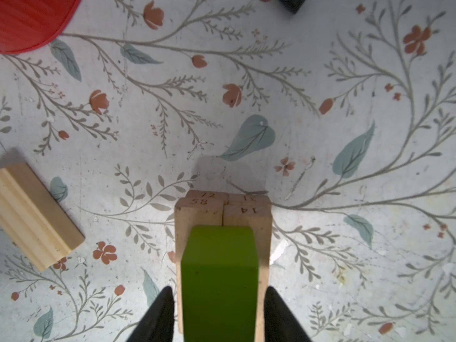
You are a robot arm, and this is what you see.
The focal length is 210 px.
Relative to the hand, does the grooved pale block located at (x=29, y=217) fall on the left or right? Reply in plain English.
The grooved pale block located at (x=29, y=217) lies to the gripper's left.

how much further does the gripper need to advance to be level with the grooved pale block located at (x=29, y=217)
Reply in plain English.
In the gripper's forward direction, the gap from the tips to the grooved pale block located at (x=29, y=217) measures 1.7 inches.

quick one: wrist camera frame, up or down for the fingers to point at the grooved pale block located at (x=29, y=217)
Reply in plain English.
Per the wrist feed, pointing the jaws at the grooved pale block located at (x=29, y=217) needs a move up.

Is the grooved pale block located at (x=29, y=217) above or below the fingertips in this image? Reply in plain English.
In the image, the grooved pale block located at (x=29, y=217) is above the fingertips.

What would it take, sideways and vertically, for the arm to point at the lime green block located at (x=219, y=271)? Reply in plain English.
Aligning the claw with the lime green block located at (x=219, y=271) in the gripper's frame takes 0.0 inches right and 1.0 inches up.

